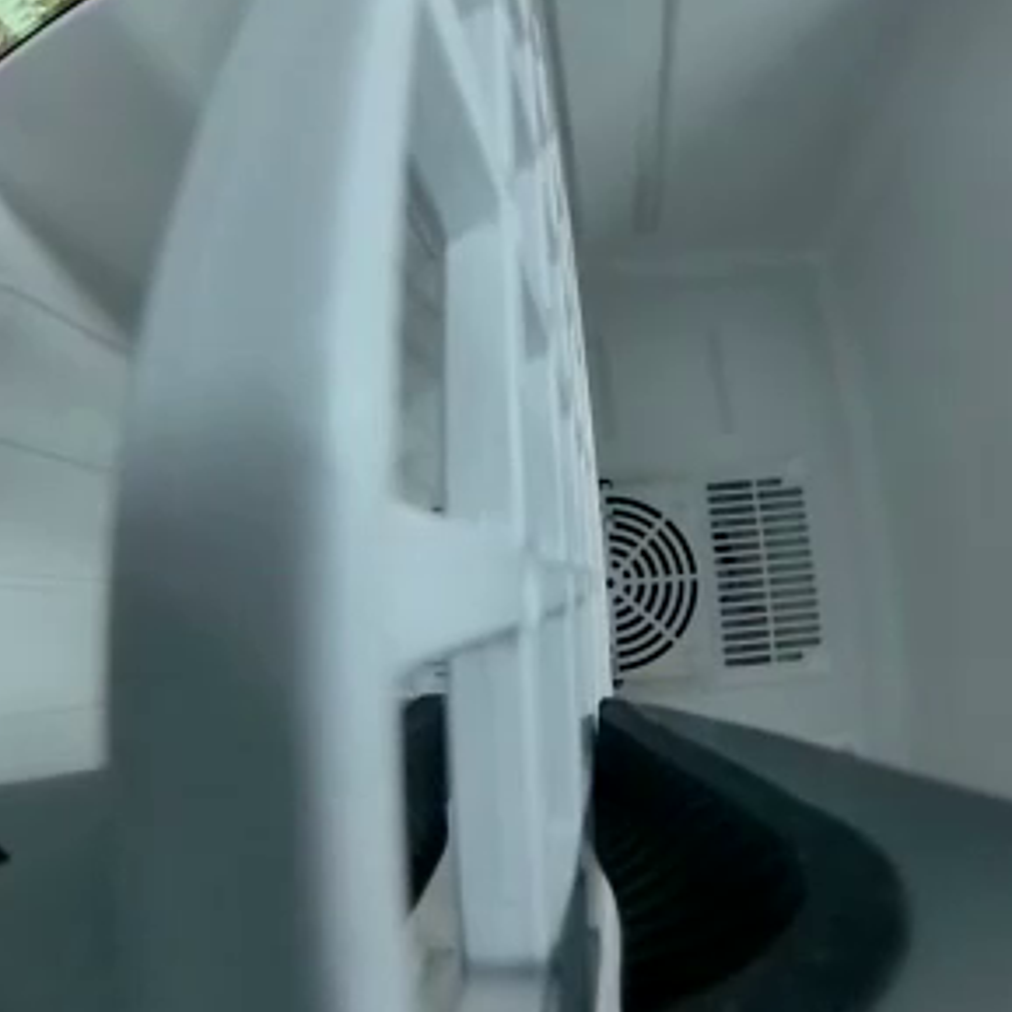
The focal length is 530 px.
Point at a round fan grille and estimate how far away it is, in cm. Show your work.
Pixel: (653, 565)
Opposite edges: (648, 506), (658, 657)
Apparent size = sqrt((658 - 648)**2 + (657 - 506)**2) = 151 px
Actual size ~ 6.7 cm
Depth = focal length * actual size / apparent size = 530 * 6.7 / 151 = 23.5 cm
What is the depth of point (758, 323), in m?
0.252
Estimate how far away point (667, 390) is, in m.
0.253
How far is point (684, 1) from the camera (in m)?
0.138
